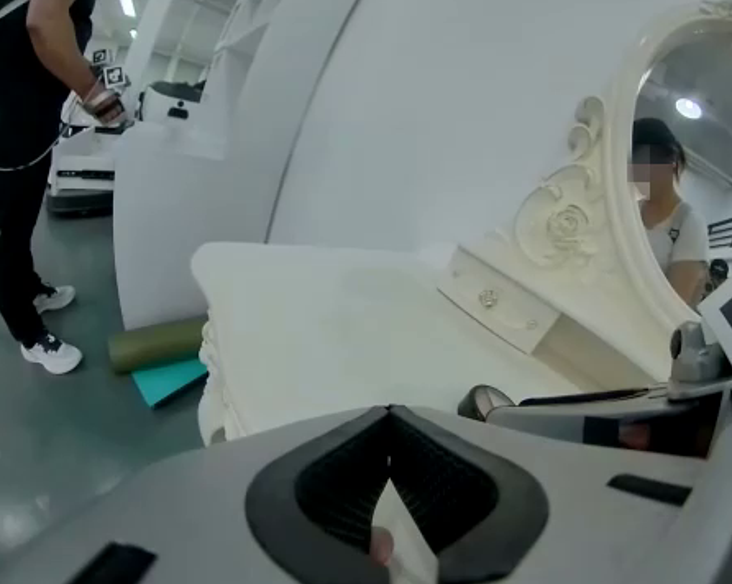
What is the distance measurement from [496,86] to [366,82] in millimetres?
411

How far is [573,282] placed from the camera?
322 mm

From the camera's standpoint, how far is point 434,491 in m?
0.070

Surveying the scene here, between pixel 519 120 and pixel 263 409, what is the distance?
0.561 metres

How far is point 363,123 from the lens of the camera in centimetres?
62.9

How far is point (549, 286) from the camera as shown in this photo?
34.7 cm

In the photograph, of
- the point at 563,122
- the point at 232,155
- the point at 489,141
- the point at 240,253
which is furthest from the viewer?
the point at 232,155

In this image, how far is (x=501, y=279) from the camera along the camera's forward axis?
0.968 feet

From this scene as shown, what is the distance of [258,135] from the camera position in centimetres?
76.8

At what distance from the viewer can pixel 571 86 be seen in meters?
0.267

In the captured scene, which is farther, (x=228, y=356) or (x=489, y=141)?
(x=489, y=141)

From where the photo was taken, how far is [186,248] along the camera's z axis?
0.828m

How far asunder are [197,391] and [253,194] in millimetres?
770

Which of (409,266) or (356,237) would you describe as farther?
(356,237)

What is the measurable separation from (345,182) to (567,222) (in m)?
0.579

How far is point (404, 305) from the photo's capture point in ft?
0.937

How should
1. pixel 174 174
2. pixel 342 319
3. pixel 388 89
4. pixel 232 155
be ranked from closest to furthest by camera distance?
pixel 342 319
pixel 388 89
pixel 174 174
pixel 232 155

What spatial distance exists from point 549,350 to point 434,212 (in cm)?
35.2

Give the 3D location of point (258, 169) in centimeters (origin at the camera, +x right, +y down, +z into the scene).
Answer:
(-41.3, -45.7, 84.8)

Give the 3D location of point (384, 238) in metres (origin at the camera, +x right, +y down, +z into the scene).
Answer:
(0.046, -0.134, 0.609)

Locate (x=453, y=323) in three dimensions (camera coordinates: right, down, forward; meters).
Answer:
(0.107, 0.040, 0.292)

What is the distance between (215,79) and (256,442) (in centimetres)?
178.8
